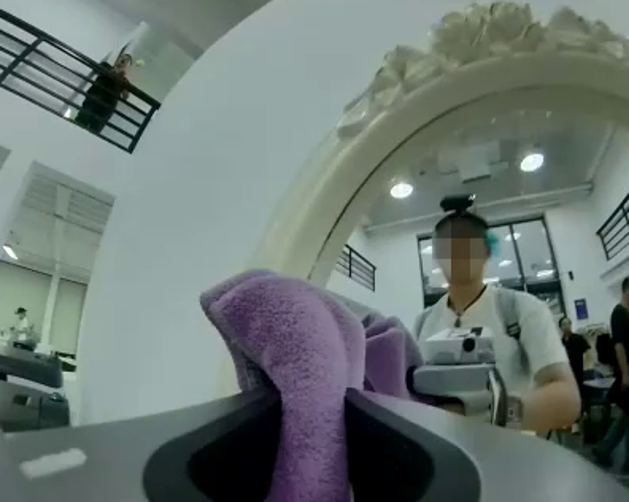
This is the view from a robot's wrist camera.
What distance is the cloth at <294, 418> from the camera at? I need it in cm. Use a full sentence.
The camera sees the cloth at <294, 418> at a depth of 8.1 cm.
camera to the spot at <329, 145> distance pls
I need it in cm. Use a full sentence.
The z-distance from the camera to the spot at <329, 145> is 20.7 cm.
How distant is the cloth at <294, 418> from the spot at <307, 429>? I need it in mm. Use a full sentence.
The real-world distance between the spot at <307, 429> and the cloth at <294, 418> is approximately 7 mm.
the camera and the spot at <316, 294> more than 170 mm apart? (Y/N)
N
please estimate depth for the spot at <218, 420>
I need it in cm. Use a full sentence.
The spot at <218, 420> appears at a camera distance of 5.9 cm.
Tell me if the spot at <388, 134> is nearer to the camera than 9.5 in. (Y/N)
Y
